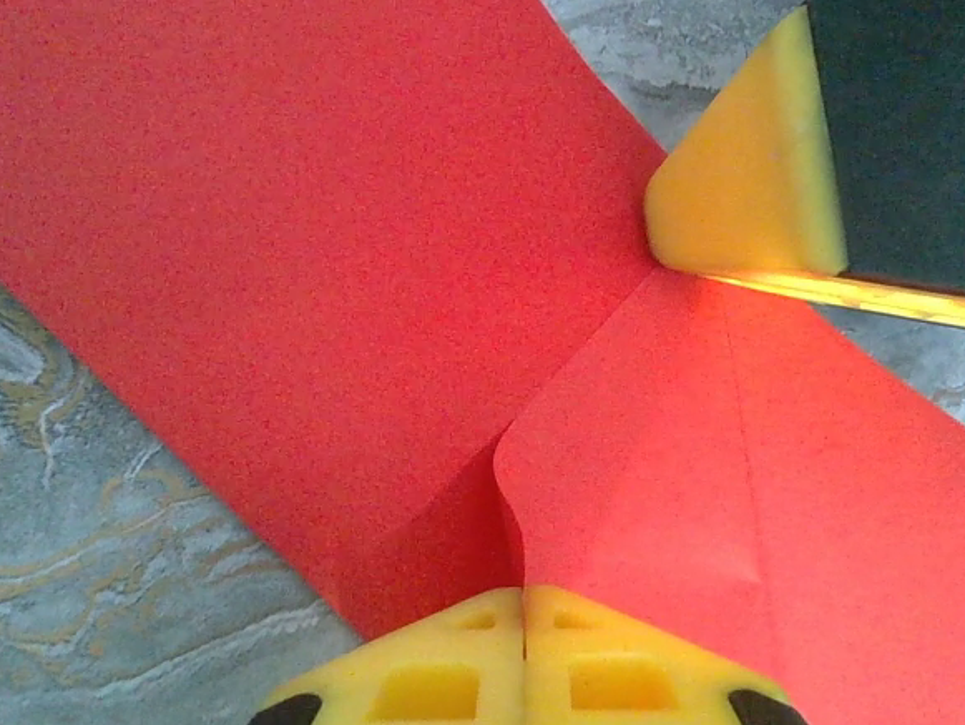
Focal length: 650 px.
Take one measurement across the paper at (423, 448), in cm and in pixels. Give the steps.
Real span ≈ 8.1 cm
Endpoints: (302, 573), (641, 224)
Span in the image = √((641 - 302)² + (573 - 224)²) = 487 px
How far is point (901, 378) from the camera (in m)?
0.13
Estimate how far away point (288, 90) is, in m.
0.10
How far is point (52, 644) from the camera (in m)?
0.08
